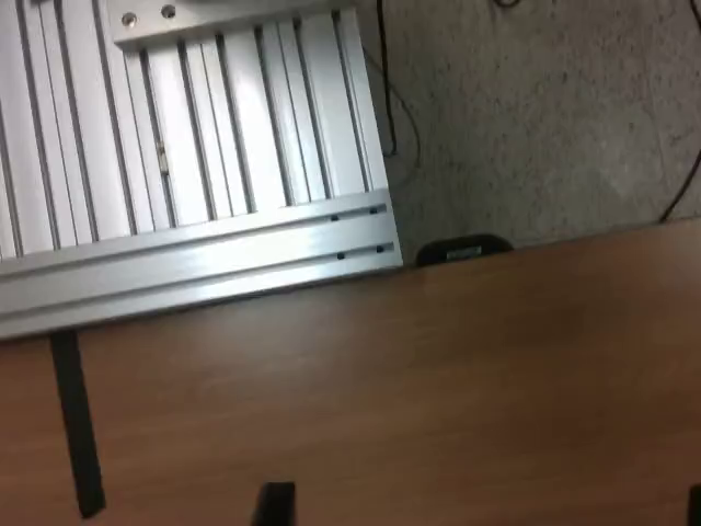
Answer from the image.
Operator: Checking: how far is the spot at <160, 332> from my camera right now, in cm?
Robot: About 56.1 cm.
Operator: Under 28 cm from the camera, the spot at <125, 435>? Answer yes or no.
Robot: No.
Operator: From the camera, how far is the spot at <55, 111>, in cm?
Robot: About 52.2 cm.
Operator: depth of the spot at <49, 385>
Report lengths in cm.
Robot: About 56.6 cm.
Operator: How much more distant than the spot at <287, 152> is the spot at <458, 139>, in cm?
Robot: About 78.0 cm.
